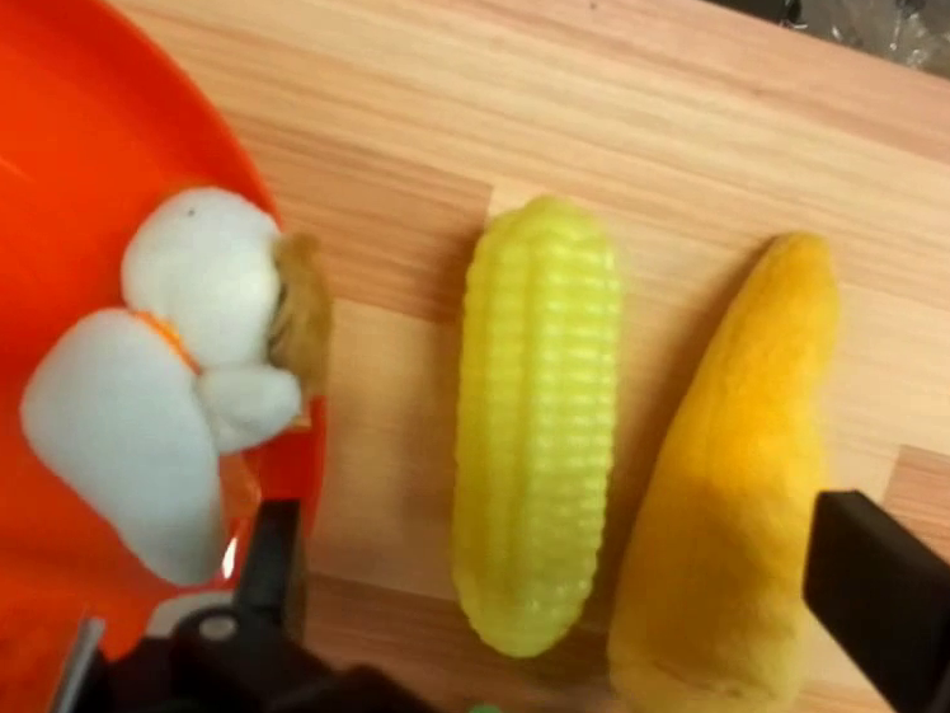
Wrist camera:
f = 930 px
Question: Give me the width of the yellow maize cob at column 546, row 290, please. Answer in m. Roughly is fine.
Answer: Roughly 0.03 m

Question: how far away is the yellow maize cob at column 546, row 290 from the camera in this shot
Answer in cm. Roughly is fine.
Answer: Roughly 18 cm

